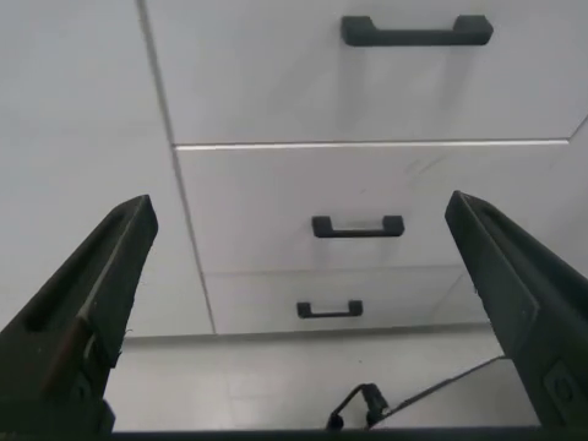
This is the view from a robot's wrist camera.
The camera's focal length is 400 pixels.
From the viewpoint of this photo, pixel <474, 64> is 13 inches away.
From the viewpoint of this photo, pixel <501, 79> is 14 inches away.
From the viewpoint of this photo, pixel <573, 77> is 14 inches away.
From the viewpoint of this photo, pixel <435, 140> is 15 inches away.
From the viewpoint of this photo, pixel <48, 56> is 11 inches away.
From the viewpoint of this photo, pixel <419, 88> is 13 inches away.
